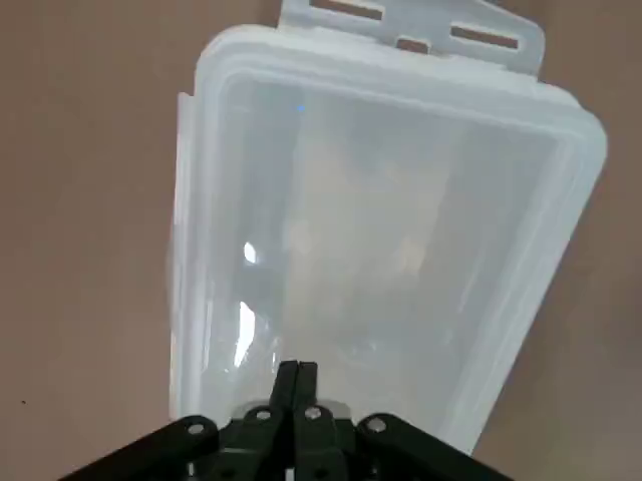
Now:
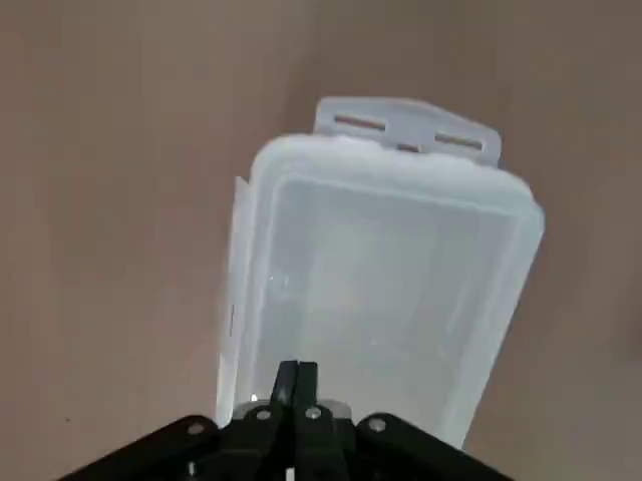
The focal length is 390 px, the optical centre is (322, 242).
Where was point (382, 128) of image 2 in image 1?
[377, 17]
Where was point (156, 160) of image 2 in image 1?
[103, 95]
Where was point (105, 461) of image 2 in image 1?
on the gripper
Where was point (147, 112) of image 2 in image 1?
[87, 31]
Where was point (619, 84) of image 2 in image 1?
out of view
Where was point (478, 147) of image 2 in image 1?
[513, 47]
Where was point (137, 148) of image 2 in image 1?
[78, 80]
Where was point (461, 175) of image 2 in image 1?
[489, 82]
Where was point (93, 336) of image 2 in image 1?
[44, 310]
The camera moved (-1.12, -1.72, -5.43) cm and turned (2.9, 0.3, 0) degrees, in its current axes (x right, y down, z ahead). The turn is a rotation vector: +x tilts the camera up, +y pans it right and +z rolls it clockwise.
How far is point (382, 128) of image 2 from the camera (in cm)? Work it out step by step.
Match in image 1: (377, 17)
Lens distortion: small
Corrected for the turn = (377, 17) rotated by (-2.9, -0.3, 0) degrees = (373, 43)
Shift in y = 43 - 128 = -85 px
Pixels from centre = 43 - 242 = -199 px
Depth = (focal length * move down - pixels from centre * move ahead) / shift = (390 * (-1.72) - (-199) * (-5.43)) / (-85) = (-670.8 - 1080.57) / (-85) = -1751.37 / (-85) = 20.6 cm
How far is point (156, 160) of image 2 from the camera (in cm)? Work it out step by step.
Match in image 1: (103, 95)
Lens distortion: small
Corrected for the turn = (103, 95) rotated by (-2.9, -0.3, 0) degrees = (104, 117)
Shift in x = 104 - 156 = -52 px
Pixels from centre = 104 - 322 = -218 px
Depth = (focal length * move right - pixels from centre * move ahead) / shift = (390 * (-1.12) - (-218) * (-5.43)) / (-52) = (-436.8 - 1183.74) / (-52) = -1620.54 / (-52) = 31.2 cm
